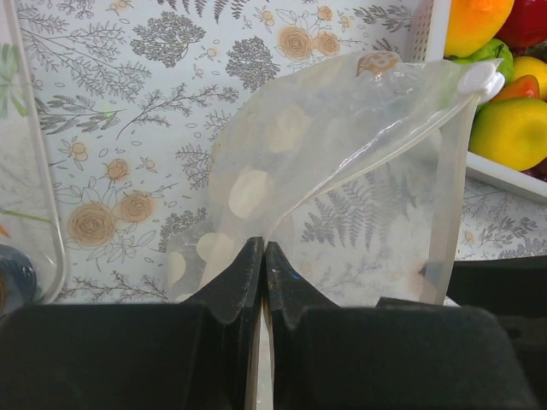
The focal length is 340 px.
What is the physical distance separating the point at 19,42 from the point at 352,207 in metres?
0.362

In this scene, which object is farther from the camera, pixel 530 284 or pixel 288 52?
pixel 288 52

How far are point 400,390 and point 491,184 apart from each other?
0.498 m

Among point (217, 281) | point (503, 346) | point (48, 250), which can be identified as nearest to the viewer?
point (503, 346)

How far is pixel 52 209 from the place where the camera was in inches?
11.49

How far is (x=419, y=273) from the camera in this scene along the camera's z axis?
1.307 ft

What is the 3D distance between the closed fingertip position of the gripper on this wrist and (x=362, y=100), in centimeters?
8.3

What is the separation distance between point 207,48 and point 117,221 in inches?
7.85

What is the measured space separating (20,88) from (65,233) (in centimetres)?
13.4

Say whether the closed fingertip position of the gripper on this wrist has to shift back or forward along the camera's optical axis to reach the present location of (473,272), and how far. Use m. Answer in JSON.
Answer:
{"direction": "forward", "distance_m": 0.045}

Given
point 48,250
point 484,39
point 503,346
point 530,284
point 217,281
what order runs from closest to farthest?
point 503,346 < point 217,281 < point 530,284 < point 48,250 < point 484,39

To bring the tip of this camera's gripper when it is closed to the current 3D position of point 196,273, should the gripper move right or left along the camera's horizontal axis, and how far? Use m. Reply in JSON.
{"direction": "left", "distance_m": 0.067}

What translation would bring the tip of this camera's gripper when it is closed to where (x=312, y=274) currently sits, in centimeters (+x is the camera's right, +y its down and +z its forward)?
(5.0, 5.3, 21.1)

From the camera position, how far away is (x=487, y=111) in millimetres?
332

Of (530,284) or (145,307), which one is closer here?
(145,307)

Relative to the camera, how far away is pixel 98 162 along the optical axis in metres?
0.310

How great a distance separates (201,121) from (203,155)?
3.5 cm

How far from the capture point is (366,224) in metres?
0.384

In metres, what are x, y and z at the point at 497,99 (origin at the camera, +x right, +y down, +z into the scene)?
(0.257, -0.121, 0.368)

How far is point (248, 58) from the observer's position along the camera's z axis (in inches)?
14.21

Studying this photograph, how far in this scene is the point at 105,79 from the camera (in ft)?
1.044

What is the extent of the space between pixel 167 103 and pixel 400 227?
11.59 inches

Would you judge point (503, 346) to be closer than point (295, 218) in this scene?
Yes

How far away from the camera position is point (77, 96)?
0.310 meters

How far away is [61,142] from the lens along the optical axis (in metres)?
0.302

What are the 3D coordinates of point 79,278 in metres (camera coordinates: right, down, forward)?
(-0.168, 0.062, 0.297)

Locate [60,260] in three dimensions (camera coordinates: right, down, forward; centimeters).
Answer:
(-18.2, 4.6, 29.2)
